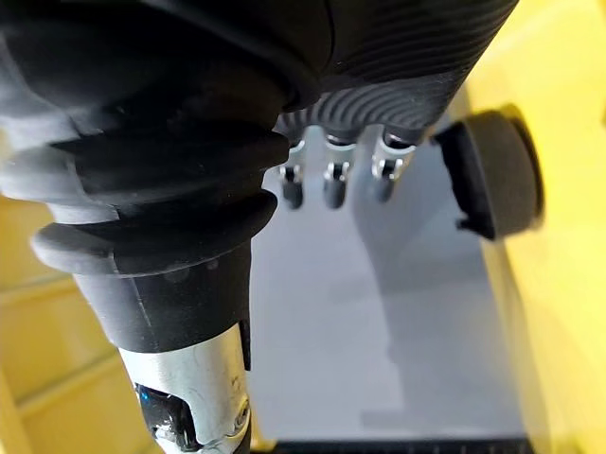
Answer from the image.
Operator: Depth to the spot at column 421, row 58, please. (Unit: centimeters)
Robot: about 7.5 cm
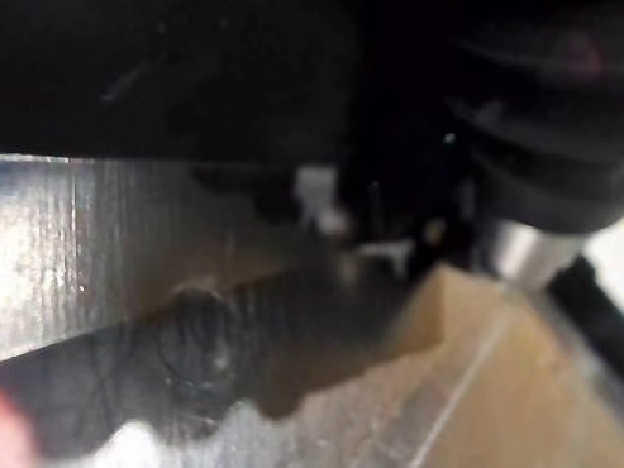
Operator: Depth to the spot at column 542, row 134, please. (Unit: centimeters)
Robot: about 6.2 cm
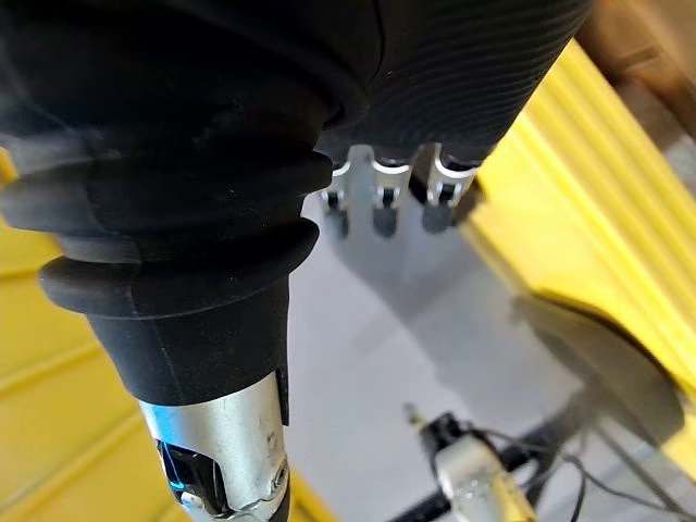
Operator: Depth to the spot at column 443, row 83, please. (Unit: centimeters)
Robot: about 7.2 cm
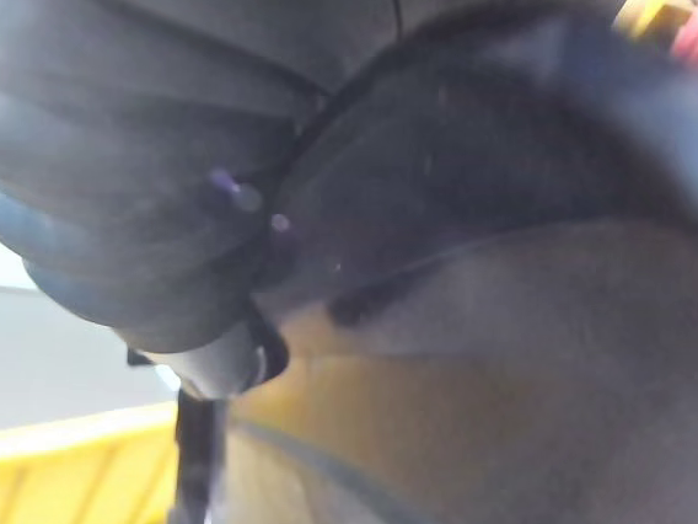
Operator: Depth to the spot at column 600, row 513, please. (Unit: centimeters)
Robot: about 7.8 cm
